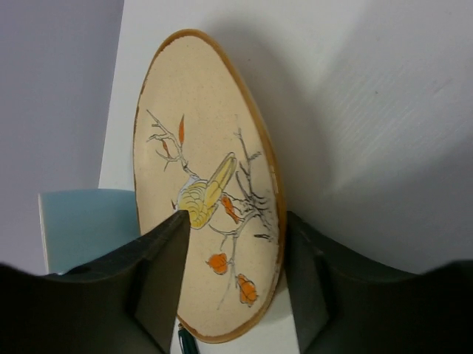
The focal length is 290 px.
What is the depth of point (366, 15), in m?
0.111
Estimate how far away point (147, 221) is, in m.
0.266
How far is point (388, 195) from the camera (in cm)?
10.9
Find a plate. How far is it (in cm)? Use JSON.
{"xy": [204, 158], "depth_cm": 19.5}
